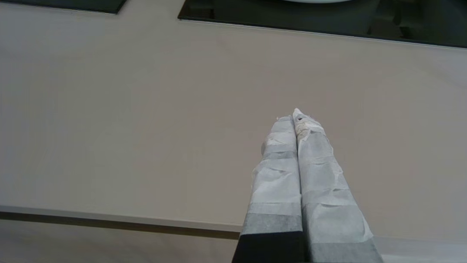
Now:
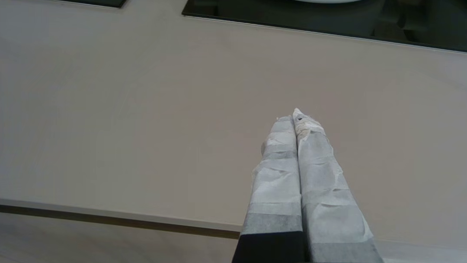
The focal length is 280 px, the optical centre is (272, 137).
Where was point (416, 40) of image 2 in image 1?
[412, 38]
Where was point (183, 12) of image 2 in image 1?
[180, 16]
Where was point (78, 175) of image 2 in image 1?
[75, 180]
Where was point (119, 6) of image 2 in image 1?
[116, 12]
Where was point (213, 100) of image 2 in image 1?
[209, 102]
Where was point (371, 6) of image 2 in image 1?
[367, 5]
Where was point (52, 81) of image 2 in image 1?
[49, 88]
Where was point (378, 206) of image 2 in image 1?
[377, 205]
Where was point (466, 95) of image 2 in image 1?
[464, 91]
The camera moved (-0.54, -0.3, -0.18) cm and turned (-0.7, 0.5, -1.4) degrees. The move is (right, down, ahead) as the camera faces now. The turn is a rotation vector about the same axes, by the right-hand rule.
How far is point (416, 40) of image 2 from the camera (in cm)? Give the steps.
Same point in image 1: (412, 38)
Lens distortion: small
Without the rotation = (412, 38) rotated by (0.7, -0.5, 1.4) degrees = (412, 38)
Parallax in x = 412 − 416 = -4 px, too small to triangulate
Depth by eye ≈ 37.1 cm
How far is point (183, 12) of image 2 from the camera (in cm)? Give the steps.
Same point in image 1: (180, 16)
Lens distortion: small
Without the rotation = (180, 16) rotated by (0.7, -0.5, 1.4) degrees = (180, 9)
Parallax in x = 180 − 183 = -3 px, too small to triangulate
Depth by eye ≈ 37.0 cm
